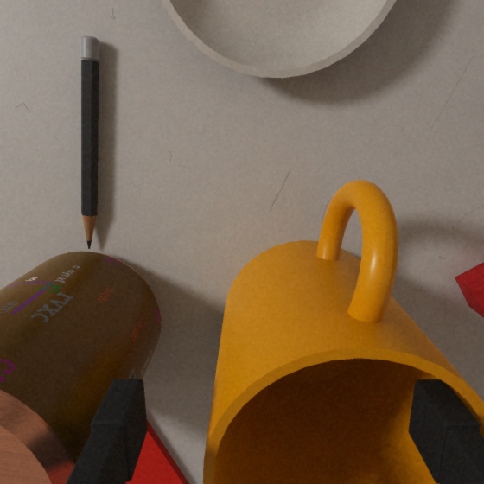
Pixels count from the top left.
Question: aim check on the mug, tolerance 50 mm
Answer: yes

Question: How far do the fingertips need to slide left or right to match up with the pencil?
Answer: left by 80 mm

Question: You're looking through the wrist camera. How would you move to aim straight at the can?
Answer: left by 65 mm and up by 12 mm

